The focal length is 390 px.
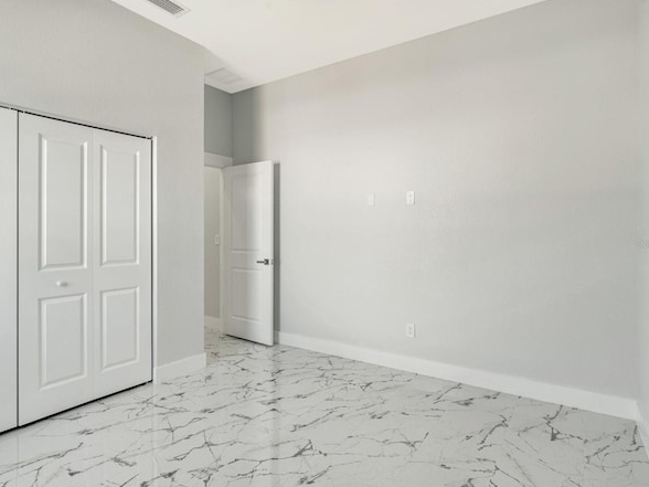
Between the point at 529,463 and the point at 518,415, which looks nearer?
the point at 529,463

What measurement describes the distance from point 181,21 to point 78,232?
1815 millimetres

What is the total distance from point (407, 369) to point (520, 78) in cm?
252

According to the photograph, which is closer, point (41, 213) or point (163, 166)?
point (41, 213)

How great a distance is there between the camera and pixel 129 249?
9.99 feet

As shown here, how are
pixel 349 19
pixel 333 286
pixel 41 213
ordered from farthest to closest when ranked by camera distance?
1. pixel 333 286
2. pixel 349 19
3. pixel 41 213

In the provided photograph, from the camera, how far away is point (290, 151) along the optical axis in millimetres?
4256

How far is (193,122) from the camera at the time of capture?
347cm

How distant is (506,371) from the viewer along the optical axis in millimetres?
3028

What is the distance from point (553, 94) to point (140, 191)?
10.4 ft

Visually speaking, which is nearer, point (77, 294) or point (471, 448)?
point (471, 448)

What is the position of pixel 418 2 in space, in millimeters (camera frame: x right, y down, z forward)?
(693, -1767, 2893)

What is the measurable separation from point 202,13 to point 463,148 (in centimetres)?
229

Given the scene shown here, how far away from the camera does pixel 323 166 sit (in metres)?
4.02

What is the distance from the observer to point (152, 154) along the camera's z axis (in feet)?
10.5

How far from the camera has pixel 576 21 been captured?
2.75m

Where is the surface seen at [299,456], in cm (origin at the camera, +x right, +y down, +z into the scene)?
(-13, 115, 213)

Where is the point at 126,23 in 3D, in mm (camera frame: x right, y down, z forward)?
(-1488, -1650, 2960)

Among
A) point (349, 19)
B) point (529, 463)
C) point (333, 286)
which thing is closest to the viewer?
point (529, 463)

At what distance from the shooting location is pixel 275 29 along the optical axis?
3251mm

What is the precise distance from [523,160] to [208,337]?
381 cm

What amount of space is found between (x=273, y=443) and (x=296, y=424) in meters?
0.26

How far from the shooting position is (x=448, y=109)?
10.7ft
